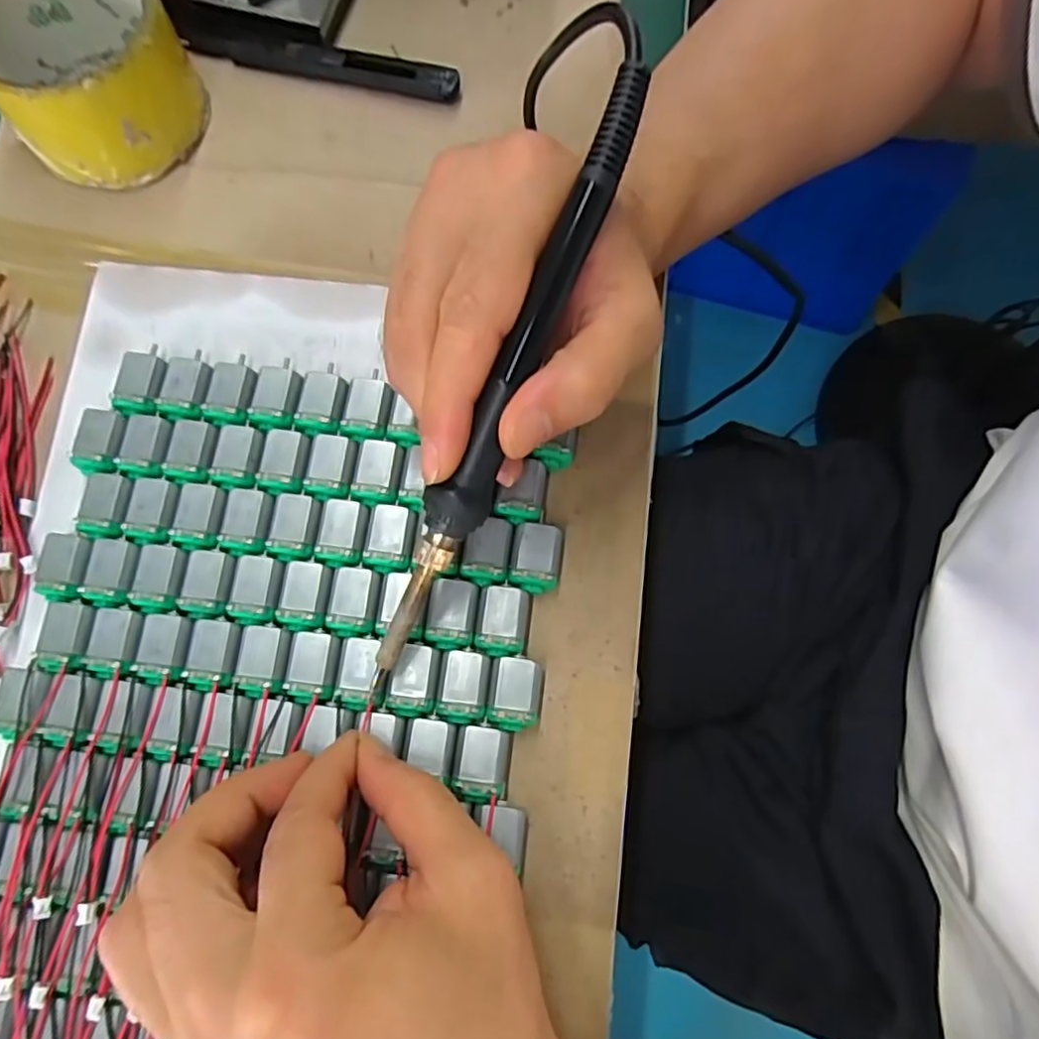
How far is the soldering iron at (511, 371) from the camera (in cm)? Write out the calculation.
Edges: (646, 90), (373, 689)
True span across the line of sight ≈ 21.1 cm
Apparent span = √((646 - 373)² + (689 - 90)²) = 658 px
Focal length ≈ 650 px
Depth = focal length · true span / apparent span = 650 · 21.1 / 658 = 20.8 cm
